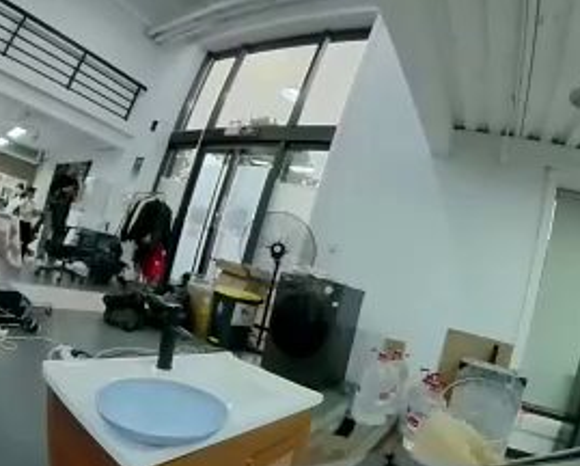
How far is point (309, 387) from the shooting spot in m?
2.308

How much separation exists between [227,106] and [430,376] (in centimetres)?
499.3

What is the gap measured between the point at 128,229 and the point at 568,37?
17.242 feet

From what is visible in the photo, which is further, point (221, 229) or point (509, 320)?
point (221, 229)

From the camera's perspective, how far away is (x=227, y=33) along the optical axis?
5384mm

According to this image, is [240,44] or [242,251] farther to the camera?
[240,44]

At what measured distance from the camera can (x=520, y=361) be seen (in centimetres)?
208.1

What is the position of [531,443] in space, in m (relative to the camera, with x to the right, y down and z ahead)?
(1.919, 1.704, 1.813)

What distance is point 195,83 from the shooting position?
600.8 centimetres

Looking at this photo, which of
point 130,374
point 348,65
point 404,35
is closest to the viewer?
point 130,374

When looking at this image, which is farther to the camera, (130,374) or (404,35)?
(404,35)

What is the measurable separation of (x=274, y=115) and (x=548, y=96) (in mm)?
3560

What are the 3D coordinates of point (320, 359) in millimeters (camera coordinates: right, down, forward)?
(197, 935, 2321)

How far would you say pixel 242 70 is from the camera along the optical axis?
5.537 meters

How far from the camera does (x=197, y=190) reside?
17.048 feet

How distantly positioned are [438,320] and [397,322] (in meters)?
0.384

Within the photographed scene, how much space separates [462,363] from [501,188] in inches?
65.98

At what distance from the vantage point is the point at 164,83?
20.440 feet

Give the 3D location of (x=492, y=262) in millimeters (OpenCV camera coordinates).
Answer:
(1737, 201, 2465)

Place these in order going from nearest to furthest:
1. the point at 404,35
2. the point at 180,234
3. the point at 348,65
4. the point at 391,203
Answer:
the point at 404,35, the point at 391,203, the point at 348,65, the point at 180,234

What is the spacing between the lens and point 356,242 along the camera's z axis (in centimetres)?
322.3

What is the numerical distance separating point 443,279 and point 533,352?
3.444 ft

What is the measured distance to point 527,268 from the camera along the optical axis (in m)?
2.282
